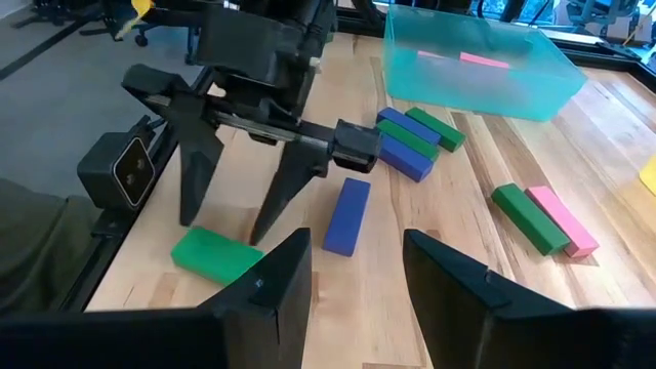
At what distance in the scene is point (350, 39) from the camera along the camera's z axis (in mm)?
575

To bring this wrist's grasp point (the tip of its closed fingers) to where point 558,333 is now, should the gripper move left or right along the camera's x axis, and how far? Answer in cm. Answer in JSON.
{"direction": "right", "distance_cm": 2.0}

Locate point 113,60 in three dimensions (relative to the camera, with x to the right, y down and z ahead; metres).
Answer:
(-1.331, -0.744, 1.985)

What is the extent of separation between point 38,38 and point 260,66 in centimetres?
275.6

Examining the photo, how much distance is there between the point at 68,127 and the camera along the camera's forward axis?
60.11 inches

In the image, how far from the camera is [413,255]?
96 millimetres

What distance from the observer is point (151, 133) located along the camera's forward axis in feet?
1.007

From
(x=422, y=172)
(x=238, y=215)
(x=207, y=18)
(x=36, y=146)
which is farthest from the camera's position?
(x=36, y=146)

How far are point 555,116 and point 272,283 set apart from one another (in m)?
0.543

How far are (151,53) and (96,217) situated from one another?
7.366ft

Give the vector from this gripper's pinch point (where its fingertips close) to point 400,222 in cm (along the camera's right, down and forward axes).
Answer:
(4.9, 1.6, 19.2)

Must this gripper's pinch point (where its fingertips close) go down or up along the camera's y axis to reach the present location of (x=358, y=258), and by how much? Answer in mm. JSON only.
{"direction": "down", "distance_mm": 41}

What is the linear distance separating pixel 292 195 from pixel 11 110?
2.038m

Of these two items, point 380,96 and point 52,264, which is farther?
point 380,96

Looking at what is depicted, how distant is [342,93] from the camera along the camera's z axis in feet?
1.468

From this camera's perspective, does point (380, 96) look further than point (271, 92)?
Yes

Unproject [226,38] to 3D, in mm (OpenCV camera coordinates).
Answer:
(-56, -76, 171)

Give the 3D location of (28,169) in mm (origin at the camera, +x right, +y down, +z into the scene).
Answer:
(-1233, -60, 1328)

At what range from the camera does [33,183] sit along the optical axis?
128.2 centimetres

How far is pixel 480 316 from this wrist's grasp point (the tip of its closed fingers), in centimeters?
4.9

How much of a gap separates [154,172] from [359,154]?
18.3 centimetres

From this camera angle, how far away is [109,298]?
0.222 metres

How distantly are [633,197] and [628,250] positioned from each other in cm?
9.6

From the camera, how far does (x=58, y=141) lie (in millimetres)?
1457

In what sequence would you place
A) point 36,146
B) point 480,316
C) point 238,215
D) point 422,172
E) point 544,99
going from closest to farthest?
point 480,316 < point 238,215 < point 422,172 < point 544,99 < point 36,146

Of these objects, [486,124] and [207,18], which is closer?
[207,18]

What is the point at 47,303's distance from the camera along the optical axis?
0.223 metres
